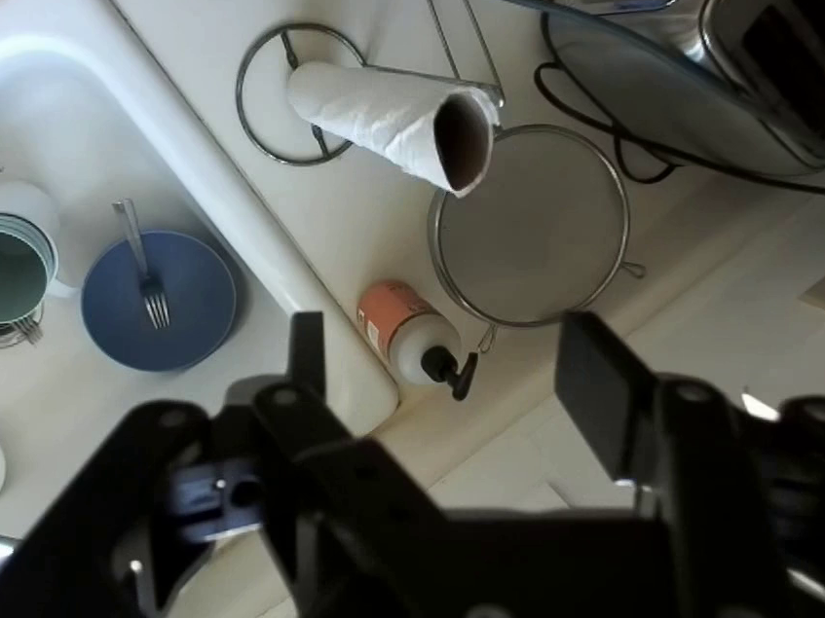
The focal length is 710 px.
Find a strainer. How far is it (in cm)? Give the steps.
Position in the image: (534, 230)
Edges: (456, 304), (608, 159)
Span in the image = sqrt((608 - 456)^2 + (304 - 159)^2) = 210 px
True span ≈ 21.9 cm
Depth = focal length * true span / span in the image = 710 * 21.9 / 210 = 74.0 cm
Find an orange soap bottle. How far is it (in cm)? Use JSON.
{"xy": [397, 326], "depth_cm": 65.5}
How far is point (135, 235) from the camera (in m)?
0.761
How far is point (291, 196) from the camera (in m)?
0.680
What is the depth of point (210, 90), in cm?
62.4
